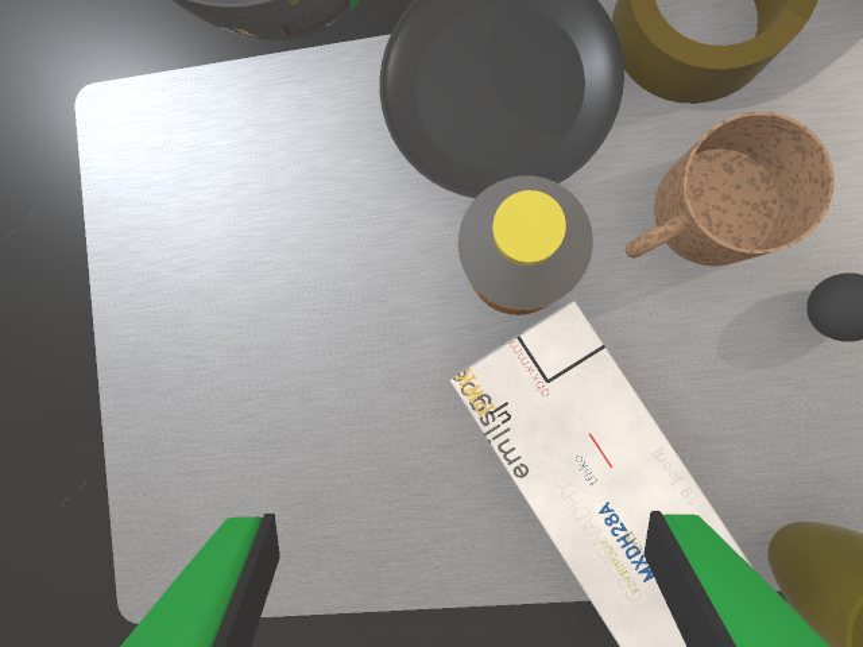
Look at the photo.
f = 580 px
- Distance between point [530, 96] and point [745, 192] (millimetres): 146 millimetres
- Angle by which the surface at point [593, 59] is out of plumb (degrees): 65°
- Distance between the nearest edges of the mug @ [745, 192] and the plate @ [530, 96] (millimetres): 43 millimetres
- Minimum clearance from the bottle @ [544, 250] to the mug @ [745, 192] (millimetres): 29 millimetres
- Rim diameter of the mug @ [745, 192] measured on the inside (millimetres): 71 millimetres
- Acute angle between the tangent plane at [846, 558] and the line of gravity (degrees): 1°
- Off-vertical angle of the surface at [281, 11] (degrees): 4°
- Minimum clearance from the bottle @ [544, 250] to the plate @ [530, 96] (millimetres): 8 millimetres
